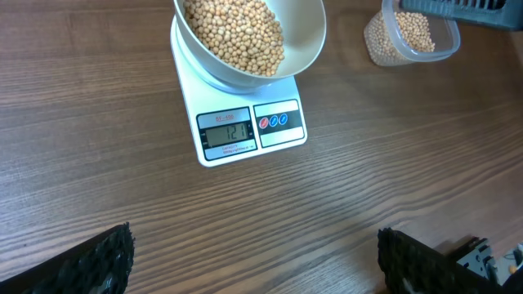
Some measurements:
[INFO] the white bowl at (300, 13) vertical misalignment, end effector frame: up by 77 mm
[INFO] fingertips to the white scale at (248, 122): 242 mm
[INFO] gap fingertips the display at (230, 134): 231 mm
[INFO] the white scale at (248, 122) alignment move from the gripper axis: left by 18 mm, down by 45 mm
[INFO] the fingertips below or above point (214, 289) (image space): above
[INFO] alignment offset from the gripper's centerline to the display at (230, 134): left by 39 mm, down by 53 mm
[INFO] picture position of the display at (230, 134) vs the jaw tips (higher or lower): higher
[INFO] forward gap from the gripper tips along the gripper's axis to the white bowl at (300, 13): 289 mm
